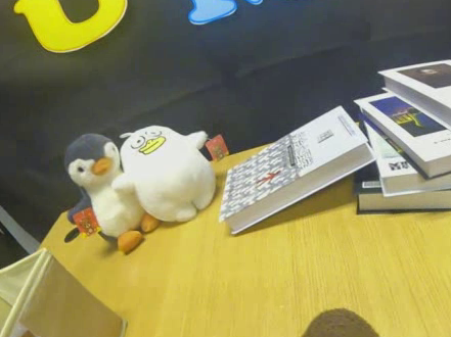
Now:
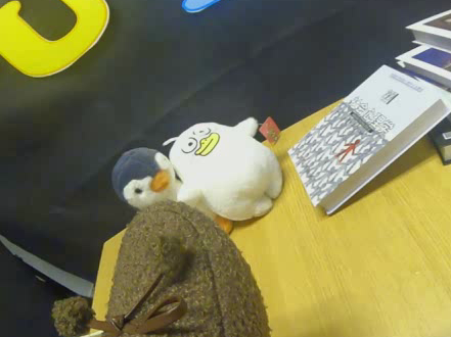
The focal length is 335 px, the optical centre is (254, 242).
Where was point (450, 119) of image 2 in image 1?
[372, 168]
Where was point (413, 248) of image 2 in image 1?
[285, 282]
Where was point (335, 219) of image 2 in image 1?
[237, 240]
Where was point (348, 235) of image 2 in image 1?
[239, 257]
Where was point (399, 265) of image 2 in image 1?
[265, 294]
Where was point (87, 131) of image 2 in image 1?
[76, 111]
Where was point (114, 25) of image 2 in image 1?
[126, 20]
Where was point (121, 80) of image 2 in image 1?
[118, 72]
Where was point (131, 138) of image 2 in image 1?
[108, 125]
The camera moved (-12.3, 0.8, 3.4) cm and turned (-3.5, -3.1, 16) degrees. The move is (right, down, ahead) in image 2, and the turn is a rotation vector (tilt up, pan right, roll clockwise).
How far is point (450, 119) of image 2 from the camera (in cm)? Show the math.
Same point in image 1: (372, 168)
Lens distortion: too large to triangulate
Depth by eye ≈ 38.9 cm
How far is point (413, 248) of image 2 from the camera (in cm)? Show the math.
Same point in image 1: (285, 282)
Lens distortion: too large to triangulate
Depth by eye ≈ 38.1 cm
